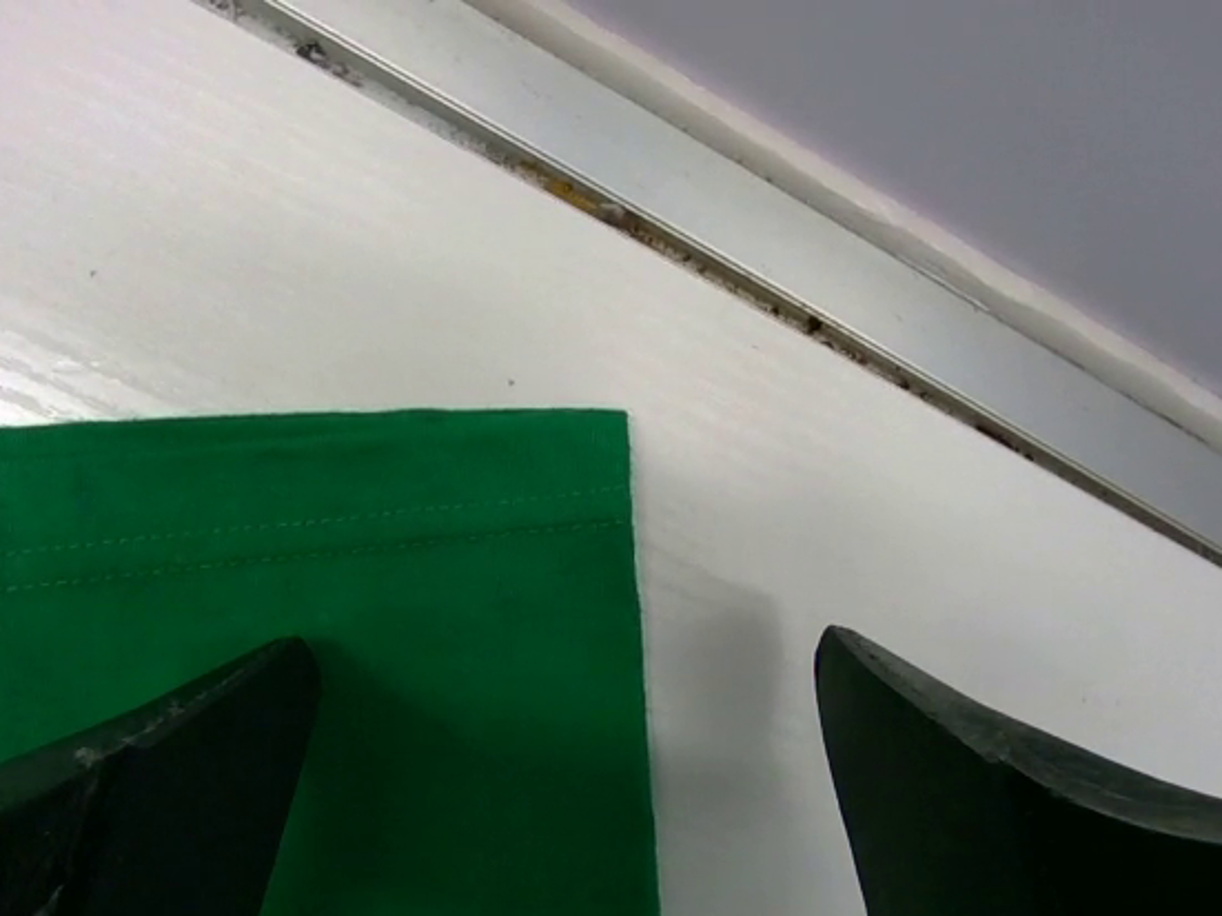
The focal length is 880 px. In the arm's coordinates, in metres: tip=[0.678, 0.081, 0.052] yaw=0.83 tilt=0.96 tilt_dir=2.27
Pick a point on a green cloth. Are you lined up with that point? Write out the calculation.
Green cloth: at (464, 899)
Where the gripper would land if lowered straight down: (554, 648)
Error right in the image ≈ -0.016 m
Error up in the image ≈ -0.045 m
Image right, in the arm's axes = (cos(yaw), sin(yaw)) = (cos(0.83), sin(0.83)) = (0.675, 0.738)
Image up, in the arm's axes = (-sin(yaw), cos(yaw)) = (-0.738, 0.675)
Move = error right × image right + error up × image up = -0.016 × (0.675, 0.738) + (-0.045) × (-0.738, 0.675) = (0.022, -0.042) m
New position = tip + move = (0.678, 0.081) + (0.022, -0.042) = (0.700, 0.039) m
Length of the move = √(0.022² + (-0.042)²) = 0.047 m
Lined up (within 0.02 m)? 0.047 ≥ 0.02, so no
